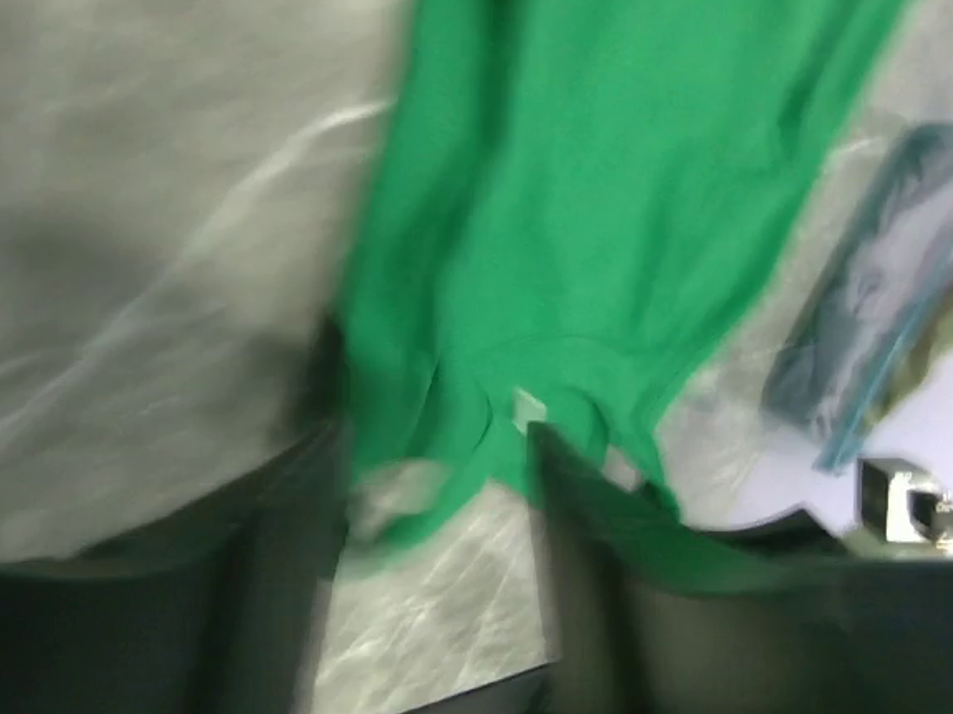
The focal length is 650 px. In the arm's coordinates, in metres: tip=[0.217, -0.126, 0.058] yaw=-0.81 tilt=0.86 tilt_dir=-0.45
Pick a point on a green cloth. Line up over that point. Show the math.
Green cloth: at (618, 122)
Where the gripper would land: (298, 341)
Error right in the image ≈ 0.135 m
Error up in the image ≈ 0.036 m
Image right, in the arm's axes = (cos(yaw), sin(yaw)) = (cos(-0.81), sin(-0.81)) = (0.689, -0.724)
Image up, in the arm's axes = (-sin(yaw), cos(yaw)) = (0.724, 0.689)
Move = error right · image right + error up · image up = 0.135 · (0.689, -0.724) + 0.036 · (0.724, 0.689) = (0.119, -0.073) m
Goal = tip + move = (0.217, -0.126) + (0.119, -0.073) = (0.336, -0.199) m
Length of the move = √(0.119² + (-0.073)²) = 0.140 m
Already lined up (within 0.02 m)? 0.140 ≥ 0.02, so no
